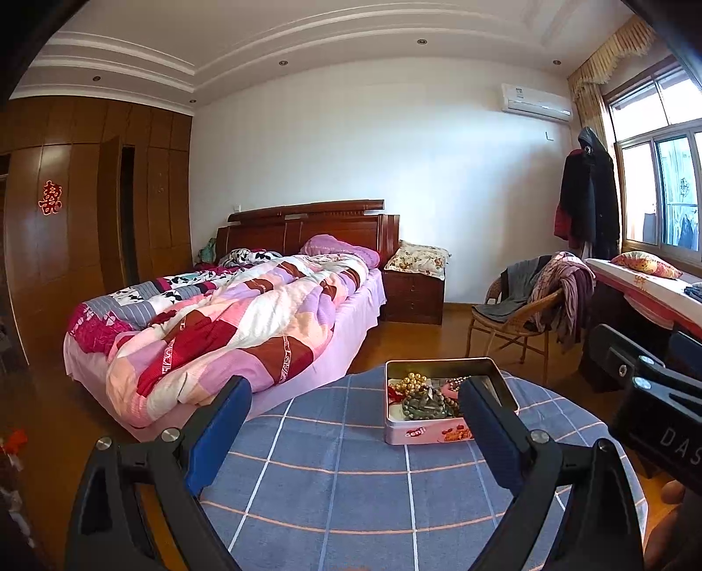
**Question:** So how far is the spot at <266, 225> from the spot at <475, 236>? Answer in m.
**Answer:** 2.11 metres.

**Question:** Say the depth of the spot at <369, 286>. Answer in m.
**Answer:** 1.90 metres.

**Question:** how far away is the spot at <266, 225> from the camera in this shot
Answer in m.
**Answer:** 2.66 metres.

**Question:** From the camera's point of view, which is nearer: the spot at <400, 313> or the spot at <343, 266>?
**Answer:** The spot at <343, 266>.

